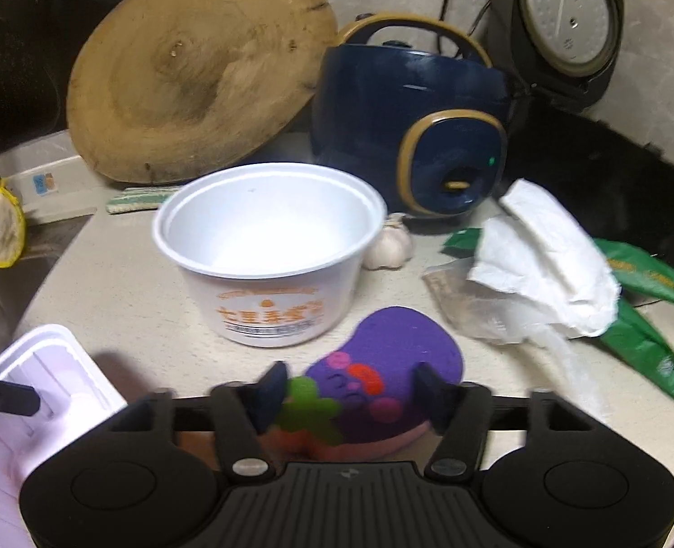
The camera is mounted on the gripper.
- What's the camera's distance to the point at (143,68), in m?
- 0.33 metres
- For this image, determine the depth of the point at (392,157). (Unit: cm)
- 27 centimetres
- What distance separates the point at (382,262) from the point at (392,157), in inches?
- 4 inches
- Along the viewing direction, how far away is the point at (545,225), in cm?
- 20 centimetres
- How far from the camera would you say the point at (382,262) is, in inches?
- 11 inches
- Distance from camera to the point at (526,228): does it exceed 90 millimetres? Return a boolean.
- true
